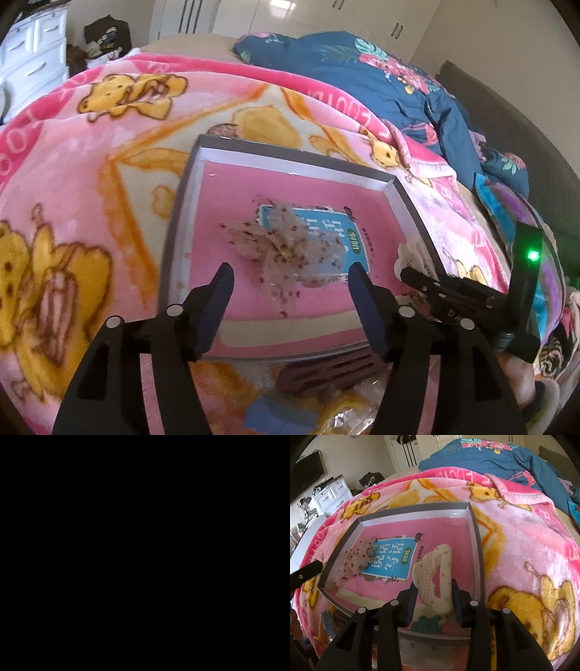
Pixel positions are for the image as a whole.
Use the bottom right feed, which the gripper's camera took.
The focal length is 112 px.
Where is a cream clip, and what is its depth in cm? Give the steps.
Position in the image: (433, 572)
Edges: (412, 580), (451, 579)
Size in the image = √((451 − 412)² + (580 − 579)²) = 39 px
Real size ≈ 4.0 cm
Depth = focal length × real size ÷ size in the image = 112 × 4.0 ÷ 39 = 11.5 cm
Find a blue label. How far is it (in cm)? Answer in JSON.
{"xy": [391, 558], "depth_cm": 18.4}
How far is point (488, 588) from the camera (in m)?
0.131
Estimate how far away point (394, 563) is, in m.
0.178
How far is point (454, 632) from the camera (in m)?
0.105
